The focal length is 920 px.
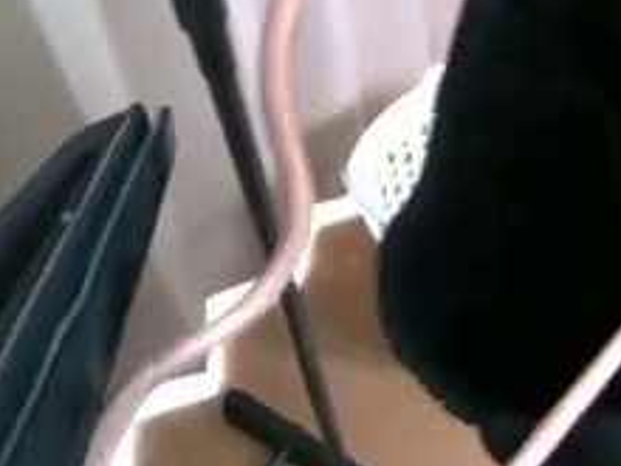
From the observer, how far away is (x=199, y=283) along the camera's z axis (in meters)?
1.339

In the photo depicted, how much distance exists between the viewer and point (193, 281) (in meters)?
1.326

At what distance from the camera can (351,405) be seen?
129.1 centimetres

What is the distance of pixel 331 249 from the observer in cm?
146.5

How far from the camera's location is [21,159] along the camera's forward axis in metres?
0.936

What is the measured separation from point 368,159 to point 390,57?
0.297 m

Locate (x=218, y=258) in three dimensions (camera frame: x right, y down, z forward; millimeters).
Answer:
(-121, 33, 1347)

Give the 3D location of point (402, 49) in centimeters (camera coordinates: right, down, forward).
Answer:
(15.3, -29.6, 145.3)

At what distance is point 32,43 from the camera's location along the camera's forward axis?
2.750 ft

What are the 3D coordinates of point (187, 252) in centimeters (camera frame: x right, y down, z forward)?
(-15.8, 2.4, 129.5)

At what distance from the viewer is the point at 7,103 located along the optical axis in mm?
879

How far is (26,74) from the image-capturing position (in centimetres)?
86.2

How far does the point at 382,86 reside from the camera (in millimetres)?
1449

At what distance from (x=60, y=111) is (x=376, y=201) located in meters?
0.462
